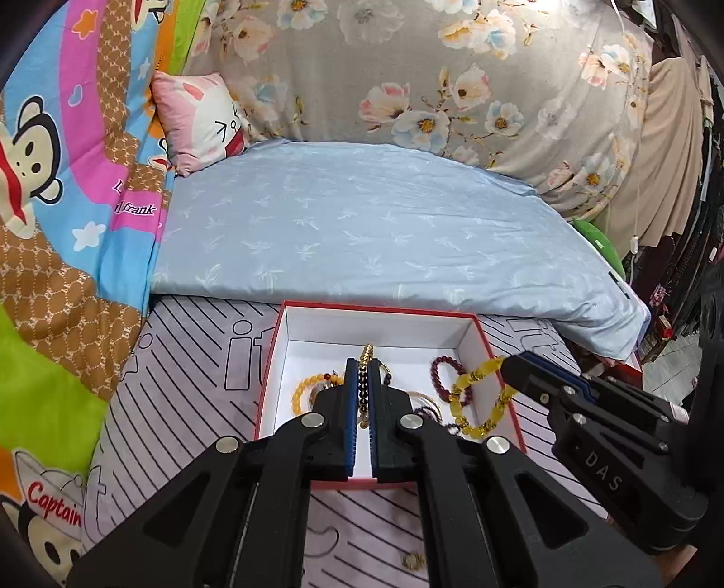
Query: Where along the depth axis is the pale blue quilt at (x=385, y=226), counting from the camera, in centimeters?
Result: roughly 51.9 centimeters
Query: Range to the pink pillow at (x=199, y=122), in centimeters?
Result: roughly 58.6 centimeters
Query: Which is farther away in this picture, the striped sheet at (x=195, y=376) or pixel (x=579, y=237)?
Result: pixel (x=579, y=237)
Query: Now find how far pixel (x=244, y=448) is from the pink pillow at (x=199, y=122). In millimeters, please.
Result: roughly 865 millimeters
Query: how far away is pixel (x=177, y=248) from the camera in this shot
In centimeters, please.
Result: roughly 37.5 centimeters
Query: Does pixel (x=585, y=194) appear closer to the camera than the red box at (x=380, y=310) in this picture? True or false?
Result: false
